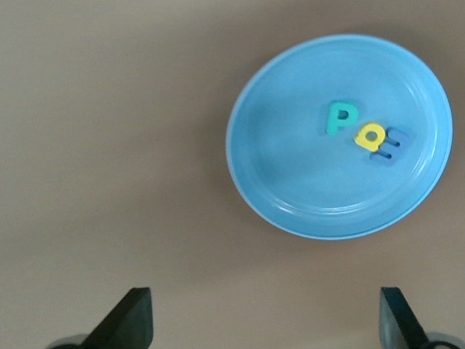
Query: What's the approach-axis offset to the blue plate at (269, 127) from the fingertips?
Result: 0.189 m
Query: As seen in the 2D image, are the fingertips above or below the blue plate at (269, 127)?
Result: below
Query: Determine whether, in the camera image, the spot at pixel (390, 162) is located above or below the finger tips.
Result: above
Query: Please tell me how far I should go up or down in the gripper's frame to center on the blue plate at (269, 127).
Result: up 0.066 m
